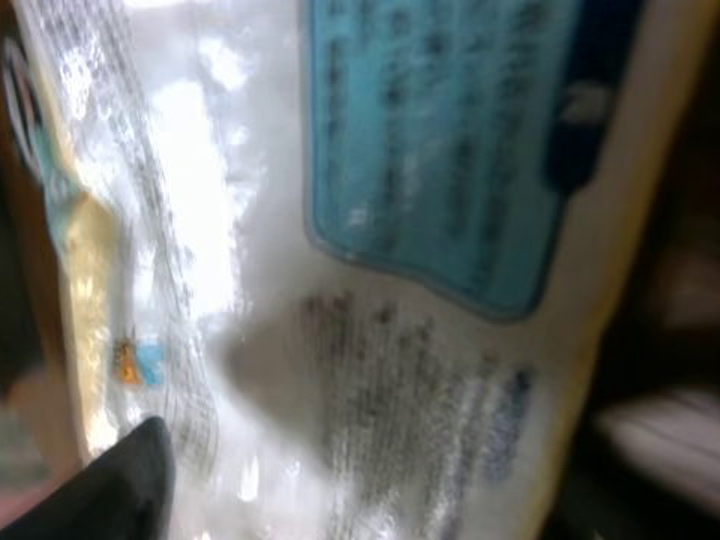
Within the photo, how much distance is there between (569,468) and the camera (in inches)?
2.78

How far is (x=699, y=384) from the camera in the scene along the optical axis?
2.98 inches

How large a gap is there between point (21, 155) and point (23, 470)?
0.84 meters

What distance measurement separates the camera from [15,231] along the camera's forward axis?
0.38 meters

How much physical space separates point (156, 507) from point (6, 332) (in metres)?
0.41

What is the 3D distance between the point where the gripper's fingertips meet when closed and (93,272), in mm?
61

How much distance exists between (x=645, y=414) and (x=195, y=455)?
0.09 metres

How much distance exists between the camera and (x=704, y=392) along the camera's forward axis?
0.248ft

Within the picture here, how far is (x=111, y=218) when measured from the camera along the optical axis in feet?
0.31

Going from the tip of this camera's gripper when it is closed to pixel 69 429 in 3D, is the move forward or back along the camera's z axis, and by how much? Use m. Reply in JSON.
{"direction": "forward", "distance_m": 0.352}

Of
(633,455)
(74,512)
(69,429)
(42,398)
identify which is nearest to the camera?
(74,512)

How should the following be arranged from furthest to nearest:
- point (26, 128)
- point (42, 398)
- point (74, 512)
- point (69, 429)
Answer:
point (42, 398)
point (69, 429)
point (26, 128)
point (74, 512)

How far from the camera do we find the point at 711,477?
7.8 cm

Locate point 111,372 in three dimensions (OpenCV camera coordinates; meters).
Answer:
(-0.059, 0.024, 0.111)

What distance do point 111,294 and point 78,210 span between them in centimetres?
1.9

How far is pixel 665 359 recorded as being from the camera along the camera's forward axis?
3.07 inches

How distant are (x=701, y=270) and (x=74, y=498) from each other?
0.09 m

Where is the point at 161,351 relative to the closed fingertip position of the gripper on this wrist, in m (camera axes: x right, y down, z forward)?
(-0.036, -0.017, 0.008)

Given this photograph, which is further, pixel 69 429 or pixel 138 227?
pixel 69 429

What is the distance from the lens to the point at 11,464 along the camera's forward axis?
853mm

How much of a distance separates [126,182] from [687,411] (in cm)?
10.3

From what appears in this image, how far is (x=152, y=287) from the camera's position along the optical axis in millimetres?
97

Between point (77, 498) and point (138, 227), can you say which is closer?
point (77, 498)

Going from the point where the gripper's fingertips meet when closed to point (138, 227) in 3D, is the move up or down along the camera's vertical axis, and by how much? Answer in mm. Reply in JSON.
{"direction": "up", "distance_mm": 43}

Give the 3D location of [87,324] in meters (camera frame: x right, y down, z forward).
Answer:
(-0.063, 0.013, 0.108)

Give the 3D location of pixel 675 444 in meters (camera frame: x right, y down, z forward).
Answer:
(0.050, 0.028, 0.080)

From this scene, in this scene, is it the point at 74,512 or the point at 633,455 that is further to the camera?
the point at 633,455
